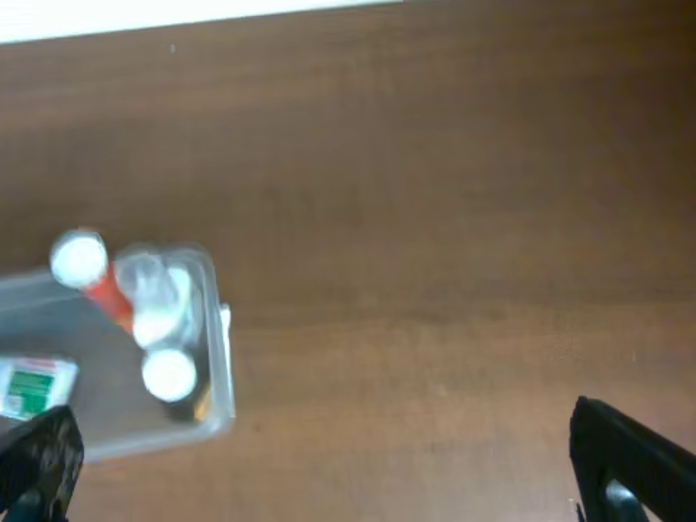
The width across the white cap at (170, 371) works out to 1.3in.
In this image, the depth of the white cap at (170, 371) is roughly 11.4in.
